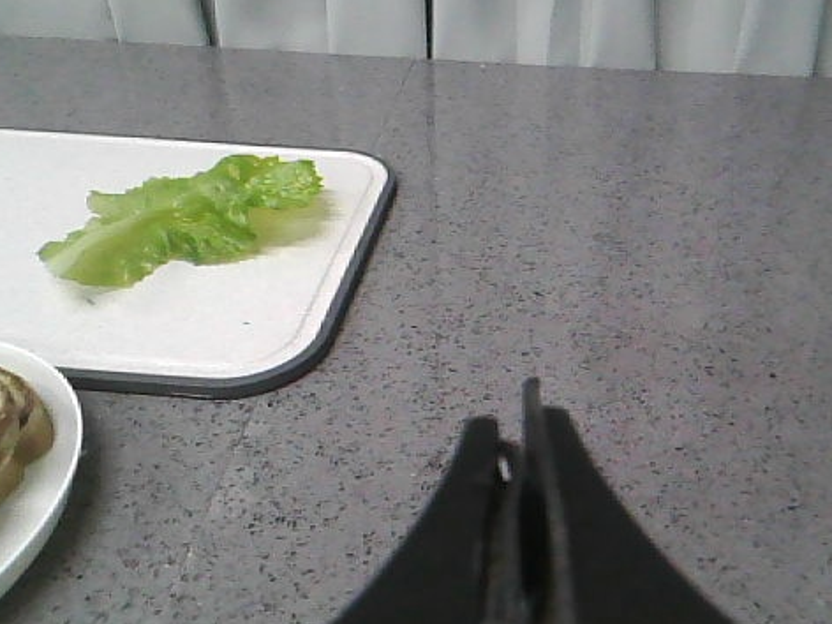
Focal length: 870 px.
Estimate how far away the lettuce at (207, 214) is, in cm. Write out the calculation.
Actual span ≈ 15.0 cm
Opposite edges: (42, 258), (322, 184)
Span in pixels = √((322 - 42)² + (258 - 184)²) = 290 px
Distance from the camera = focal length × actual span / span in pixels = 870 × 15.0 / 290 = 45.0 cm
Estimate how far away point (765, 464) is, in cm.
36.8
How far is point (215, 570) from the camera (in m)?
0.315
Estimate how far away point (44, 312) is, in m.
0.438
